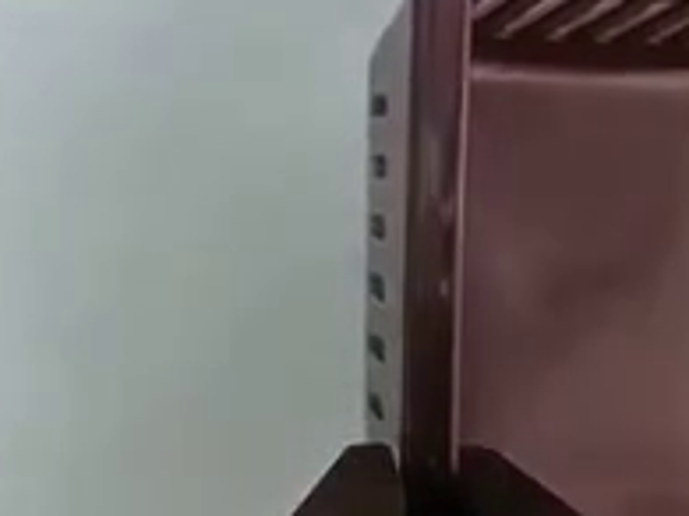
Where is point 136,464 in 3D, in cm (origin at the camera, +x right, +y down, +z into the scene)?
(-6.5, 6.4, 35.3)

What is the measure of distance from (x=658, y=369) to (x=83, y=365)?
0.696 feet

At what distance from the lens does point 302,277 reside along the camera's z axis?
1.256 feet

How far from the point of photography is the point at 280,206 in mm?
385

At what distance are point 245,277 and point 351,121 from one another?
68 mm

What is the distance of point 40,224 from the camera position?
357 mm

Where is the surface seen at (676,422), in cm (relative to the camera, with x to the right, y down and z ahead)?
(5.5, 2.7, 18.9)

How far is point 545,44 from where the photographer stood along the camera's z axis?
171mm

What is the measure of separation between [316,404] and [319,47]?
12.3 centimetres

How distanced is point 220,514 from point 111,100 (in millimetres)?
137

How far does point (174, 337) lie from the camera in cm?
36.5

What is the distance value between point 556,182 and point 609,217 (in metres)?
0.01

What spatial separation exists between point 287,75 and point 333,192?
0.04 meters

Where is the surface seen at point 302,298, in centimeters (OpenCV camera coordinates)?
(-1.4, 1.4, 38.2)

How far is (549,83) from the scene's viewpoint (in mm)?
183

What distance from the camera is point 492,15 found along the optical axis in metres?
0.16

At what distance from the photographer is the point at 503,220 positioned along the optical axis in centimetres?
17.9

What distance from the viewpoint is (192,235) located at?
37.3cm
